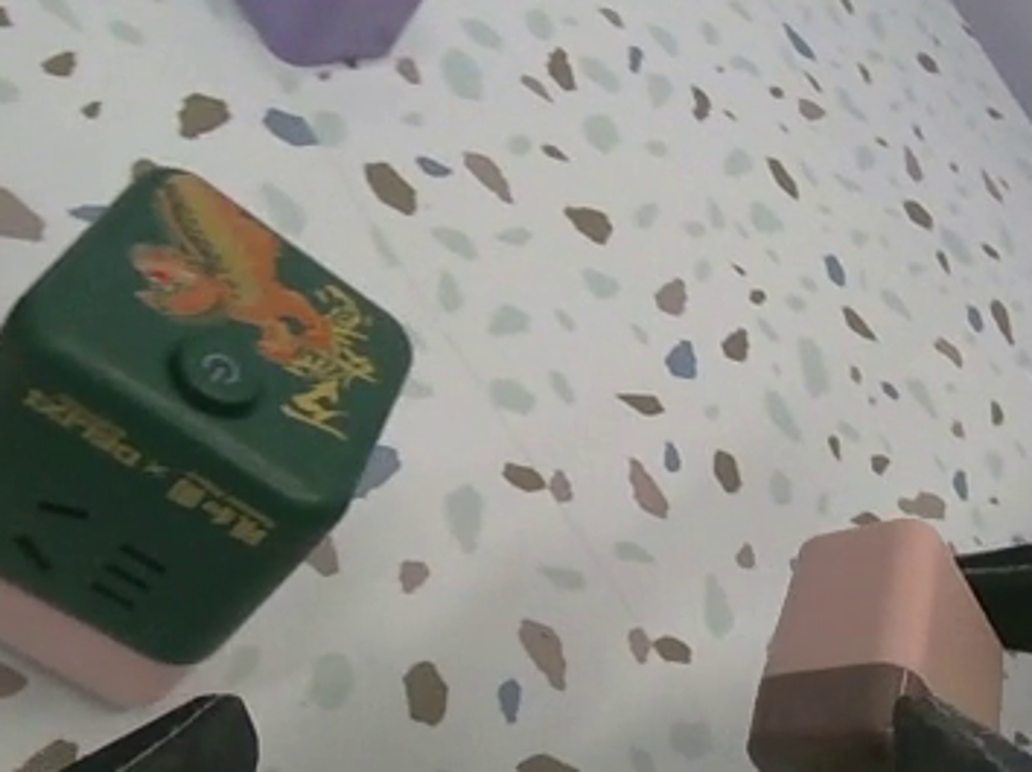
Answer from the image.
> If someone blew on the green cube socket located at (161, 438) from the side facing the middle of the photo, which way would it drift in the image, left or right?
left
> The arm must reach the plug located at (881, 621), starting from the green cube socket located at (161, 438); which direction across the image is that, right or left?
right
